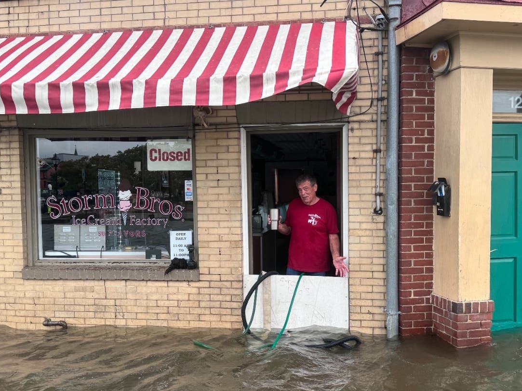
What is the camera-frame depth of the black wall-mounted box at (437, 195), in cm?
470.7
